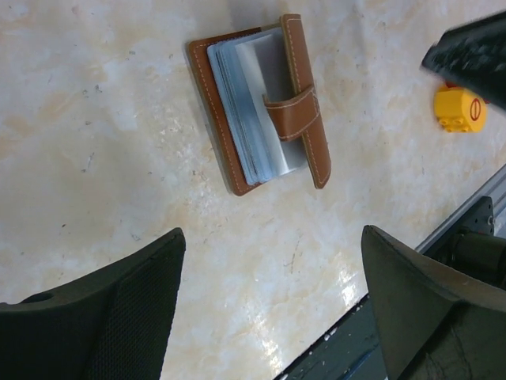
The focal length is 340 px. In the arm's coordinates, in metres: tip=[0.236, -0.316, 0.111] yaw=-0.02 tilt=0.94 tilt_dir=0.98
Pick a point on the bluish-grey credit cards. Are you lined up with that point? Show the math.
Bluish-grey credit cards: pixel (247, 119)
Spot straight below the gripper: (189, 204)
Error right in the picture ~ 0.035 m
Error up in the picture ~ 0.056 m
Picture right, in the arm's axes = (cos(yaw), sin(yaw)) = (cos(-0.02), sin(-0.02)) = (1.000, -0.020)
Picture up, in the arm's axes = (-sin(yaw), cos(yaw)) = (0.020, 1.000)
Move = error right * picture right + error up * picture up = 0.035 * (1.000, -0.020) + 0.056 * (0.020, 1.000) = (0.036, 0.055) m
Target = tip + move = (0.236, -0.316) + (0.036, 0.055) = (0.272, -0.261) m
Length of the move = sqrt(0.036**2 + 0.055**2) = 0.066 m
Lined up (within 0.02 m)? 0.066 >= 0.02, so no
